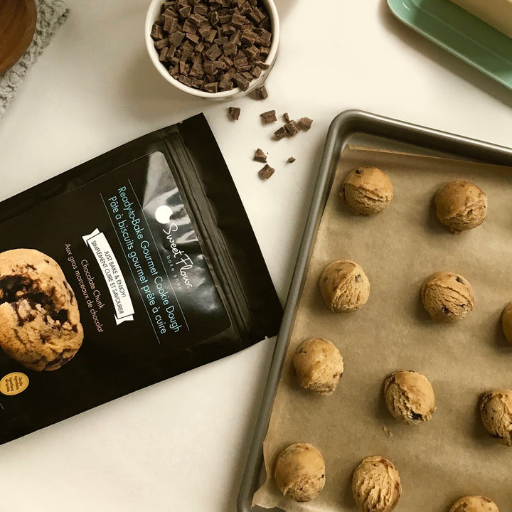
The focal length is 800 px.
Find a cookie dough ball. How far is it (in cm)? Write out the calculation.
Pixel: (300, 472)
Edge pixels: (299, 443), (301, 500)
Span in pixels = √((301 − 299)² + (500 − 443)²) = 57 px
True span ≈ 4.2 cm
Distance = focal length × true span ÷ span in pixels = 800 × 4.2 ÷ 57 = 58.9 cm
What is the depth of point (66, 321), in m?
0.612
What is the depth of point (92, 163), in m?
0.632
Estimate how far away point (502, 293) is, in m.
0.599
